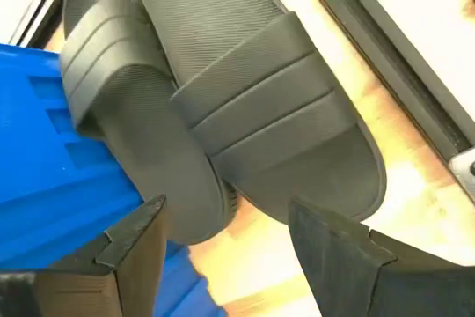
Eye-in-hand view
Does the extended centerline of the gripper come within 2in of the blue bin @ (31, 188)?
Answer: Nope
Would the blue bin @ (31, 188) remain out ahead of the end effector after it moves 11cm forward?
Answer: Nope
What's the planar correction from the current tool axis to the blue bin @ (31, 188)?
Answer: 4.7in to the left; 1.0in down
